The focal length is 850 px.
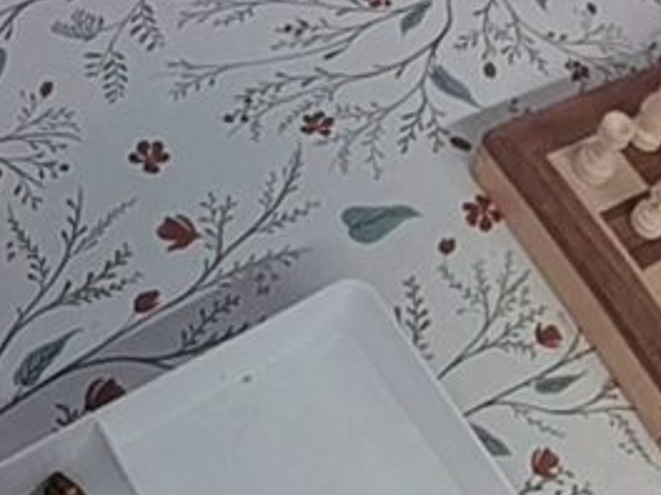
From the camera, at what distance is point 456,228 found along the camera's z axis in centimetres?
35.3

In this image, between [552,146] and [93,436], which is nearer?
[93,436]

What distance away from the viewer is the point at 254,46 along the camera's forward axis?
0.392 m

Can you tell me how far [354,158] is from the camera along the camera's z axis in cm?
36.5

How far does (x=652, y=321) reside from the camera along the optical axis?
312 mm

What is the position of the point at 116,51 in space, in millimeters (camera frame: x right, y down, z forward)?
(-99, -92, 382)

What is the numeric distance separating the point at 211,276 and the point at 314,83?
108 millimetres

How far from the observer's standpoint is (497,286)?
341 millimetres

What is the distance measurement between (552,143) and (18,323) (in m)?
0.228

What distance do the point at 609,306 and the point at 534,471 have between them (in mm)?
69

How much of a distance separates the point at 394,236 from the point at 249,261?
0.060m

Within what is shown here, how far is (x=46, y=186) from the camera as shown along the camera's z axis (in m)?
0.342

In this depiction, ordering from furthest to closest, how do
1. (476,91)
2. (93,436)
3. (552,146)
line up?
(476,91)
(552,146)
(93,436)

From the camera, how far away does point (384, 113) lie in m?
0.380

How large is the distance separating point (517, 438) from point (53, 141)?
227mm

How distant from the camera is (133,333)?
31.4 cm

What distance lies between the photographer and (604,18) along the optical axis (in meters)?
0.432

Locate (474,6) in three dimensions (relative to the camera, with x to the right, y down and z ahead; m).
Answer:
(0.073, -0.124, 0.423)

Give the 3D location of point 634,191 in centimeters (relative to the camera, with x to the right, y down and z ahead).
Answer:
(12.7, -2.5, 34.3)

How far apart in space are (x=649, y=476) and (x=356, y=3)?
25.9 cm

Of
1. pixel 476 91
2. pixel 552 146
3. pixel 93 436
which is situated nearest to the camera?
pixel 93 436

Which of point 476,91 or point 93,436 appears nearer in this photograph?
point 93,436
